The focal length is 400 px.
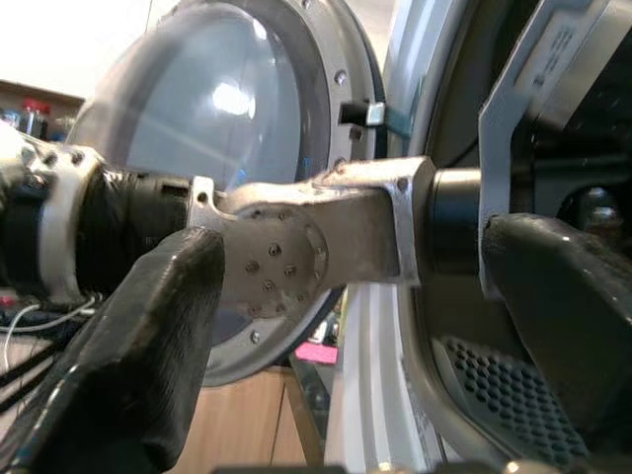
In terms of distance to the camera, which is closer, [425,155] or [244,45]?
[425,155]

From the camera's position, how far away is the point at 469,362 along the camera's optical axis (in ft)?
0.95

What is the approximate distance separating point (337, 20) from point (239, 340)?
0.28 meters

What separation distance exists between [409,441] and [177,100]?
38.5 centimetres

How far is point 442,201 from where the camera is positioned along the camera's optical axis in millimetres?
159

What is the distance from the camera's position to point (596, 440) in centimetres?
6.7

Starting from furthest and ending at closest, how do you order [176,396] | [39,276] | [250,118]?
[250,118]
[39,276]
[176,396]

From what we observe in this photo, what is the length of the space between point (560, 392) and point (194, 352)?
2.85 inches

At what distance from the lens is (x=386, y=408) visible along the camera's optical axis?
0.28 metres

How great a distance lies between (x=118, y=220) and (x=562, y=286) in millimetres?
149

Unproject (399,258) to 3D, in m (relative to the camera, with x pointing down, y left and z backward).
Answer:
(0.011, -0.034, -0.164)

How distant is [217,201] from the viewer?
0.17 m

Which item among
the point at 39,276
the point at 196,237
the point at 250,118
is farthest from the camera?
the point at 250,118

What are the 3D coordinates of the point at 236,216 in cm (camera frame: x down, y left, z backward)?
(-0.6, 3.2, -16.1)

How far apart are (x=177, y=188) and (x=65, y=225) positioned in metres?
0.04

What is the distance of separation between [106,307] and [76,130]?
45.1 centimetres

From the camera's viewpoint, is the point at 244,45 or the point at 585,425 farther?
the point at 244,45

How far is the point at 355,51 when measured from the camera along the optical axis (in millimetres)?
331

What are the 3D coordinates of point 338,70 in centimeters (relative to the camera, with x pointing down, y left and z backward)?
(-13.4, -1.7, -32.9)

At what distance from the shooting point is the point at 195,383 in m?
0.08

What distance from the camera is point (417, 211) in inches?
6.16

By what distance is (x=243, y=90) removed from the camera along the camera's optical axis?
38.0 centimetres

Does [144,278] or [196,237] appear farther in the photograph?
[196,237]
